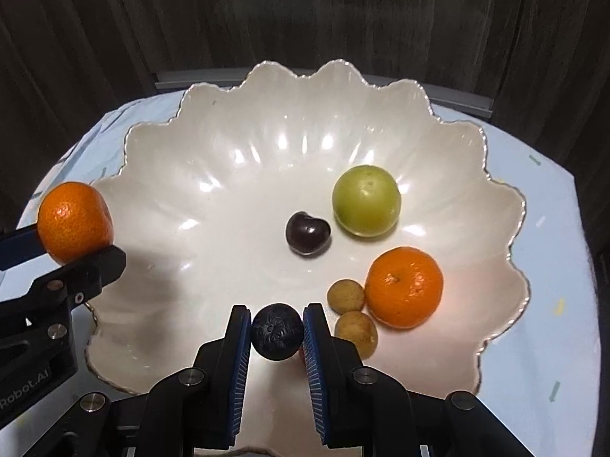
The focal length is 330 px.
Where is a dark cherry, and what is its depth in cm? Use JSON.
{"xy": [308, 232], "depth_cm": 21.2}
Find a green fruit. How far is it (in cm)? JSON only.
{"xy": [367, 201], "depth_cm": 20.1}
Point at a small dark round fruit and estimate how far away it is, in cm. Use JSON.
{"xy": [276, 330], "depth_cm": 11.4}
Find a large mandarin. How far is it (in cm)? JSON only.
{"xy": [73, 221], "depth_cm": 12.8}
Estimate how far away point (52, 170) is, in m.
0.343
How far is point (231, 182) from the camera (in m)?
0.271
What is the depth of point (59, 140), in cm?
74.0
